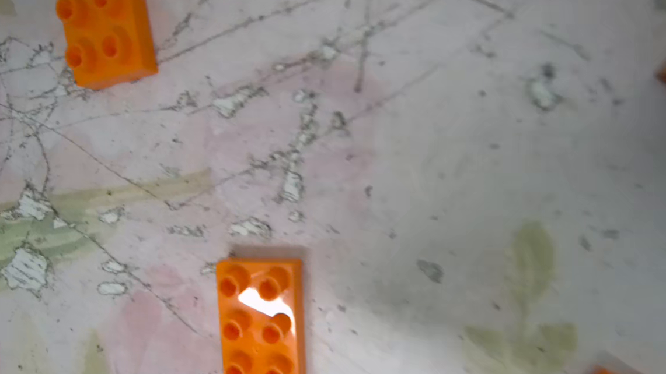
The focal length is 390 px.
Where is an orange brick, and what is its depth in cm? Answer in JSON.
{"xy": [259, 344], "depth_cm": 15.0}
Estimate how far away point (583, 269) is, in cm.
12.7
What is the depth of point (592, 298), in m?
0.128
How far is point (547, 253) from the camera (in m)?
0.129
